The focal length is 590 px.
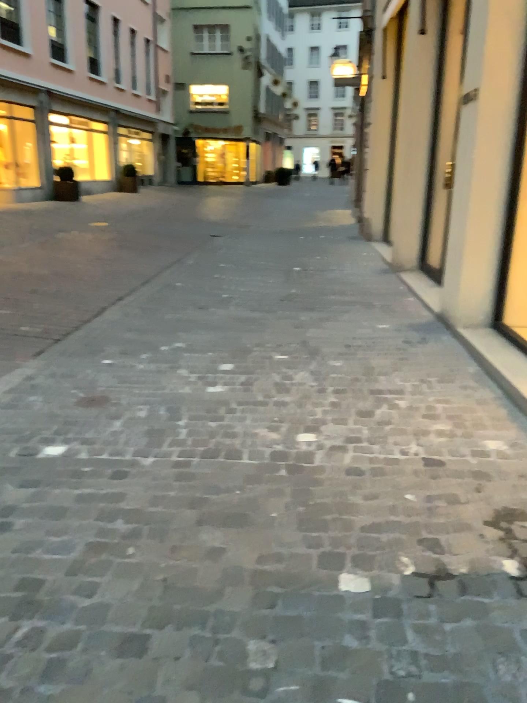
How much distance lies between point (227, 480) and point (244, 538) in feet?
1.35

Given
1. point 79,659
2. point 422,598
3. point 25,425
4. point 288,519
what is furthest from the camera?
point 25,425

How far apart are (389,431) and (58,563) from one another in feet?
5.38

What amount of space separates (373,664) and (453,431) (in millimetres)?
1539

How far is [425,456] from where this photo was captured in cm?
264

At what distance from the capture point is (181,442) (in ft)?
9.16

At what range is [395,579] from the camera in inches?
72.6

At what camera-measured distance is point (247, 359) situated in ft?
13.0

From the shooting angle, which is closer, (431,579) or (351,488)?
(431,579)

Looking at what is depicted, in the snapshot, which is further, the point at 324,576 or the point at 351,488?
the point at 351,488

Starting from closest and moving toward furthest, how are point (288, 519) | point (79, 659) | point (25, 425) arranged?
point (79, 659) → point (288, 519) → point (25, 425)

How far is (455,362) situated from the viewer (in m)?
3.85

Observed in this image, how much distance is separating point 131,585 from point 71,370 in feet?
7.32

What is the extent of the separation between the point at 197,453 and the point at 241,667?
123cm

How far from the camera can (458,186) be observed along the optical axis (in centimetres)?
428

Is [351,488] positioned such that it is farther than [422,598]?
Yes

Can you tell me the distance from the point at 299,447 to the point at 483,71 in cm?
291

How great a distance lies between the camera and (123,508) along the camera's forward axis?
226cm

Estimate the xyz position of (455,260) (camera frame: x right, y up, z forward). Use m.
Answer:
(1.42, 0.61, 4.32)

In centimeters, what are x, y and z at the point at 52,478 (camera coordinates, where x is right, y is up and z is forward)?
(-90, -57, 251)

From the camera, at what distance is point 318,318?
196 inches

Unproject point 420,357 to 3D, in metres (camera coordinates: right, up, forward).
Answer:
(1.07, -0.09, 3.97)

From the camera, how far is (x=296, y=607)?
174cm
